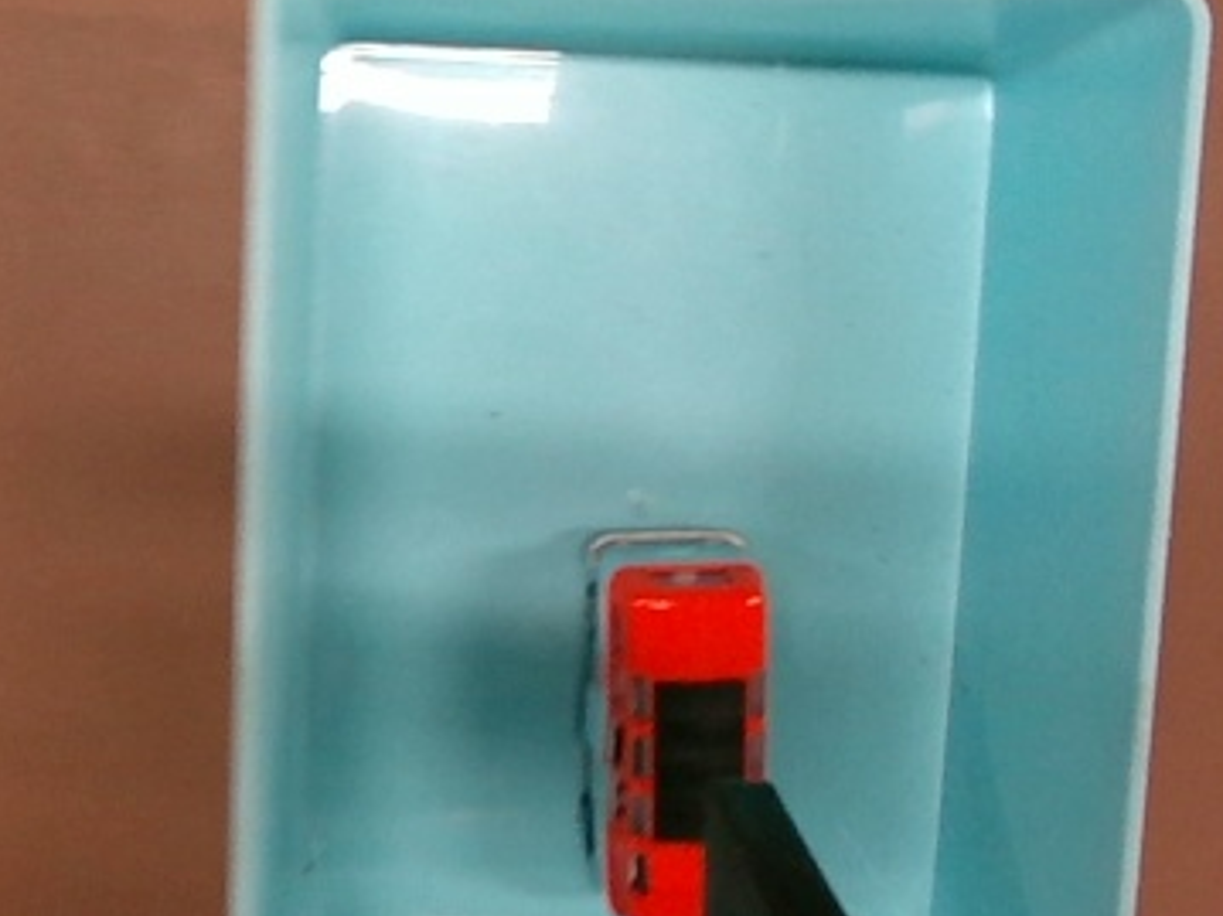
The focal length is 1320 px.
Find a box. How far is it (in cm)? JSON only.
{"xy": [1091, 529], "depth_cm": 36.4}
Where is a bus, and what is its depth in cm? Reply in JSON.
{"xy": [683, 737], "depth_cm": 37.1}
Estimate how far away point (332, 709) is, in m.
0.44
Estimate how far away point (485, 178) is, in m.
0.43
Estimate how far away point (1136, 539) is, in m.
0.34
